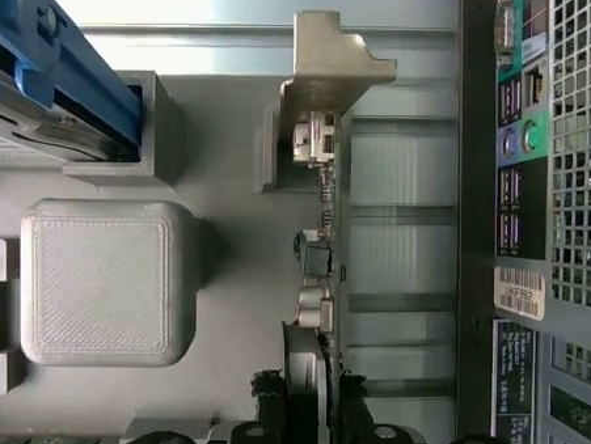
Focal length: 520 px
The spot at [503, 355] vs the gpu located at [323, 263], which is nearer the lens?
That would be the gpu located at [323, 263].
Which one is closer to the lens, the spot at [34, 122] or the spot at [565, 15], in this image?
Looks like the spot at [34, 122].
Compute the depth of the spot at [586, 84] in camera coordinates. Use mm.
Depth: 163 mm.
Tell me the distance from the camera to the spot at [431, 210]. Use mm.
It's roughly 232 mm from the lens.
What's the distance to the spot at [96, 303] from the camera position in mm?
I'd say 82 mm.
What distance separates the spot at [342, 397] from the camera in mm?
About 138 mm from the camera.
